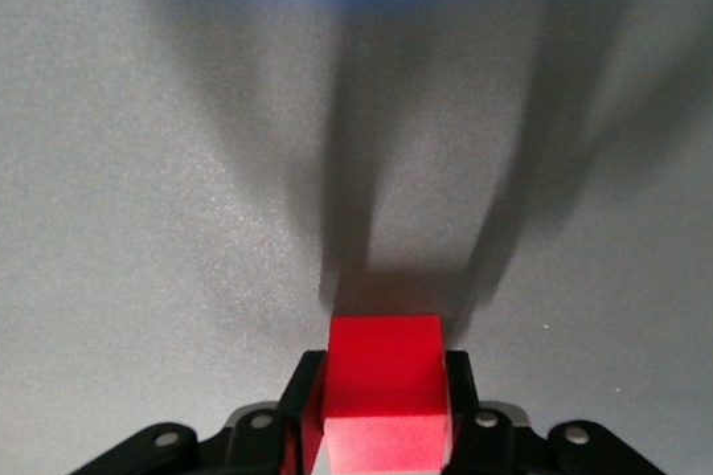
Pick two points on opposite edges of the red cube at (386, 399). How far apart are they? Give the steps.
Physical size ≈ 4.5 cm
Opposite edges: (385, 317), (387, 473)
Apparent size = sqrt((387 - 385)^2 + (473 - 317)^2) = 156 px
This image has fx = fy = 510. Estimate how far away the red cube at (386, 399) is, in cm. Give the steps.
Distance from the camera = focal length * physical size / apparent size = 510 * 4.5 / 156 = 14.7 cm
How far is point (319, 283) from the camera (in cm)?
15.2
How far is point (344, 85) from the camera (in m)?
0.114
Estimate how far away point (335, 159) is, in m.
0.126
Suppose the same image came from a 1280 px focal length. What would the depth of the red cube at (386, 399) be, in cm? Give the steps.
Distance from the camera = focal length * physical size / apparent size = 1280 * 4.5 / 156 = 36.9 cm
